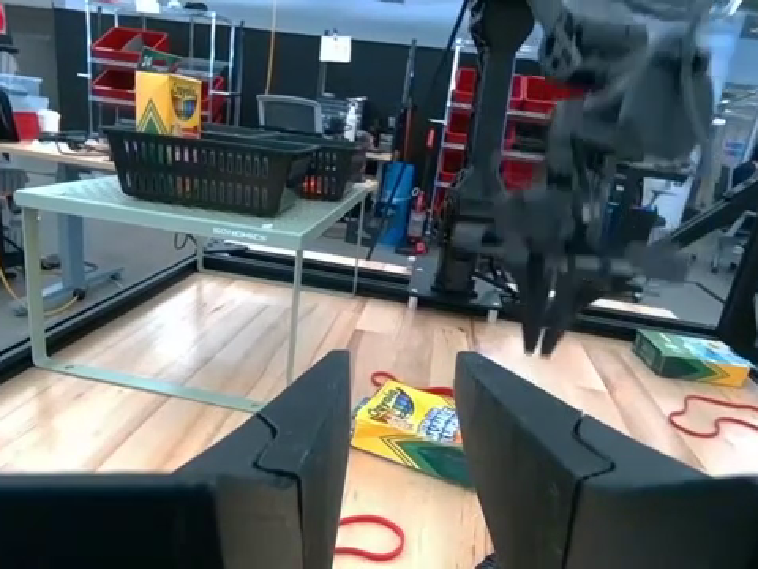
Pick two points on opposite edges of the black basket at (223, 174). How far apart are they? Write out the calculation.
Actual span ≈ 5.5 cm
Edges: (204, 207), (211, 138)
Span in pixels = √((211 - 204)² + (207 - 138)²) = 69 px
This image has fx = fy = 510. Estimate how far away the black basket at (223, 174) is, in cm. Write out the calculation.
Distance from the camera = focal length · actual span / span in pixels = 510 · 5.5 / 69 = 40.7 cm
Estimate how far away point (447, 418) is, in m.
0.399
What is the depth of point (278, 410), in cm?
7.7
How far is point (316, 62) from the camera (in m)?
3.703
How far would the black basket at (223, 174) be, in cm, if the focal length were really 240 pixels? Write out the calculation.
Distance from the camera = focal length · actual span / span in pixels = 240 · 5.5 / 69 = 19.1 cm
